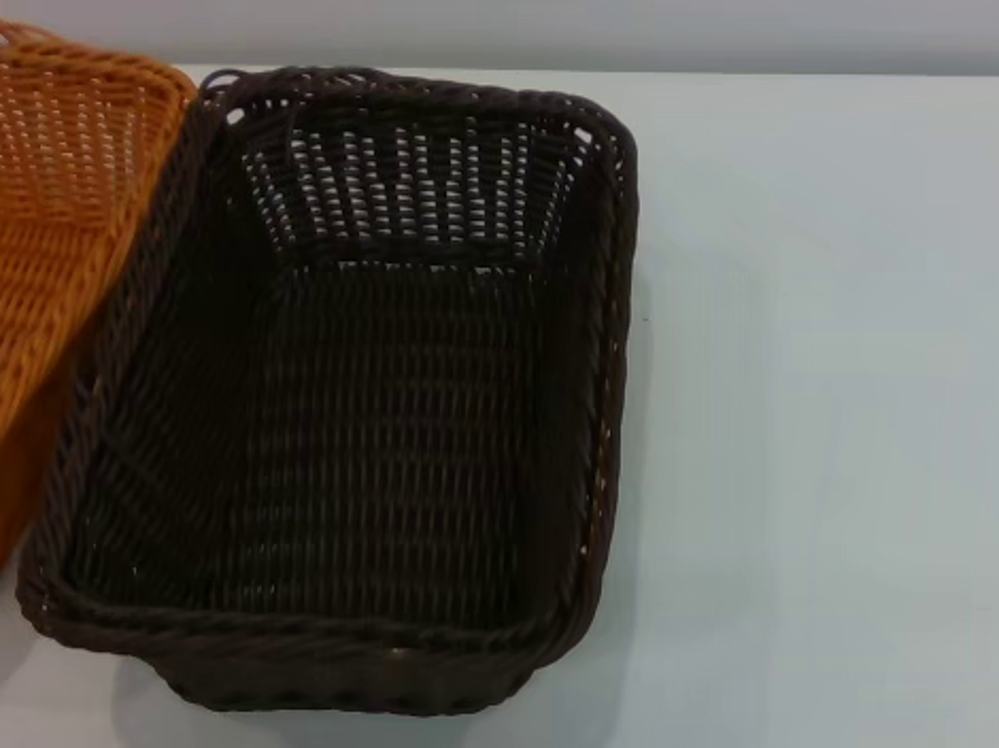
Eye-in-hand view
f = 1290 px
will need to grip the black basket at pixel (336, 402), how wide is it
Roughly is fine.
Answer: 0.21 metres
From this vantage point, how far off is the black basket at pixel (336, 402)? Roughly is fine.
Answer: 0.61 metres
